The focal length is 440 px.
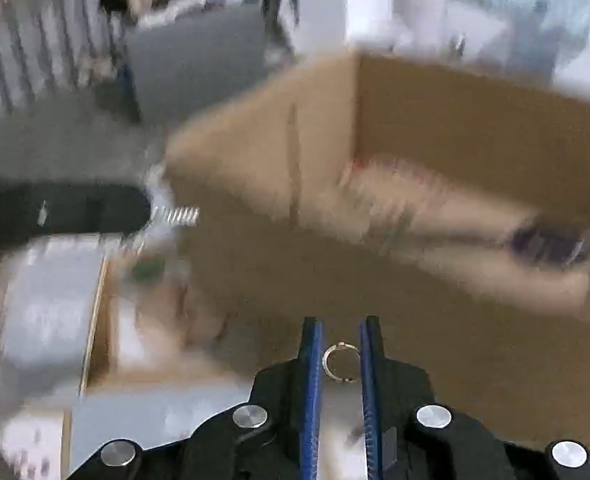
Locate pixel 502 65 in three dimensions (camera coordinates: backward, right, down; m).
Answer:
(-1.864, 1.012, -0.873)

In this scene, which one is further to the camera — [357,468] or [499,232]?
[499,232]

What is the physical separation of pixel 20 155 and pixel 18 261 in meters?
1.571

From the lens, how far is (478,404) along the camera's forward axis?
0.192 meters

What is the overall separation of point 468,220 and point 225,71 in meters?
1.471

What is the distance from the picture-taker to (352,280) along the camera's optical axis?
0.190 metres

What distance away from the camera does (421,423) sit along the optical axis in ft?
0.247

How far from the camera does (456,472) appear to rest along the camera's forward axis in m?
0.062

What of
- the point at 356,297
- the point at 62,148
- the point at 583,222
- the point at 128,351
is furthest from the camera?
the point at 62,148

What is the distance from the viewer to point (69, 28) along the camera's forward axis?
2.019 m

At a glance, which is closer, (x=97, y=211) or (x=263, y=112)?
(x=97, y=211)

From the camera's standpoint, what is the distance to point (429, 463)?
6.9 cm

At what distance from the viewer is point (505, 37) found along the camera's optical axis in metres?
1.769

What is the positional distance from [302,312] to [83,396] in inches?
6.16

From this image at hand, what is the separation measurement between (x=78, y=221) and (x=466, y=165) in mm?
308

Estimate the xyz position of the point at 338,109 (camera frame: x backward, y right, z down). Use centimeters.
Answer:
(-36.2, 3.6, -11.2)

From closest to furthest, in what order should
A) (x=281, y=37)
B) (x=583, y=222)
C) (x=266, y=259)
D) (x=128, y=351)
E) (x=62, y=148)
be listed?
(x=266, y=259)
(x=128, y=351)
(x=583, y=222)
(x=62, y=148)
(x=281, y=37)

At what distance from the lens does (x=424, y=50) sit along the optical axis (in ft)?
6.465

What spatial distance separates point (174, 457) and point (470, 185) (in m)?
0.341

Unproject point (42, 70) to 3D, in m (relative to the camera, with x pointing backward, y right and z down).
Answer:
(-1.998, -1.439, -0.914)

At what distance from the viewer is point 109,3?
167.6cm

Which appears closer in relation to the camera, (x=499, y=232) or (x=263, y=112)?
(x=263, y=112)

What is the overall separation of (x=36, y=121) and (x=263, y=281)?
83.74 inches
